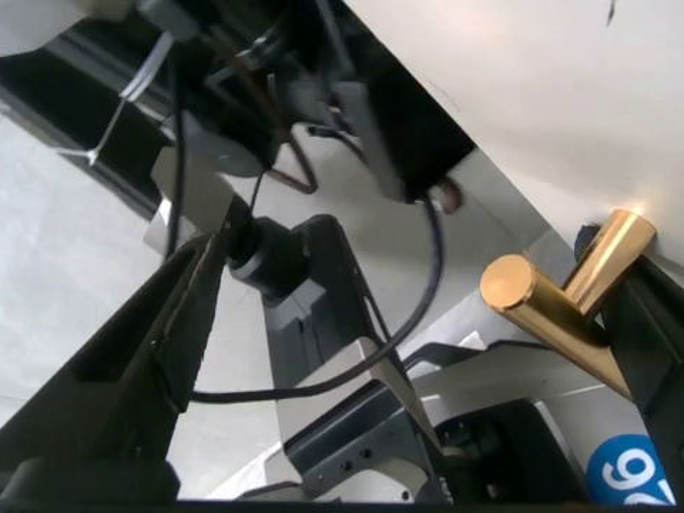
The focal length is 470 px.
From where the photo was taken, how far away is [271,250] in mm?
518

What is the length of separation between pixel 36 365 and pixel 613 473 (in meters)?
0.842

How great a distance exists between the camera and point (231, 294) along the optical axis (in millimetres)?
761

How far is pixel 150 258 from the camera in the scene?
0.685m

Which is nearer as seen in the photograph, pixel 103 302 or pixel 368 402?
pixel 368 402

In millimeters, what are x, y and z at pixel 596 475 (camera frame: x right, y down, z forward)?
(259, 223, 458)

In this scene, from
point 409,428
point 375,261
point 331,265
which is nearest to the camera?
point 409,428

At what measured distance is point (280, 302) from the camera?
55.0 centimetres

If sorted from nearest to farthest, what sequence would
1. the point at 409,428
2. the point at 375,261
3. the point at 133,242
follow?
the point at 409,428
the point at 133,242
the point at 375,261

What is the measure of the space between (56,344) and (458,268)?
70.0 centimetres

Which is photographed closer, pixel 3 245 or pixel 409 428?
pixel 409 428

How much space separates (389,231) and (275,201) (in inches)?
8.09

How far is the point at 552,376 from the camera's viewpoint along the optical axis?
1.734 ft

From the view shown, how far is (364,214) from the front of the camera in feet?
2.450

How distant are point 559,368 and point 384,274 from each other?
1.269ft

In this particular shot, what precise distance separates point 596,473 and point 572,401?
2.96 inches

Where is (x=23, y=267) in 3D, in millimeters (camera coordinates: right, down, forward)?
(-435, 14, 652)

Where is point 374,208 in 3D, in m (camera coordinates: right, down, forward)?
(0.050, -0.077, 0.745)

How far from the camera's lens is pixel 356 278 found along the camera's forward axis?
52.2 centimetres

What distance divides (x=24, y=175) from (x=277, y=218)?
12.46 inches

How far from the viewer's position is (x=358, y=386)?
1.433 ft

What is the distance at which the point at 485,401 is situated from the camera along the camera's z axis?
579 mm
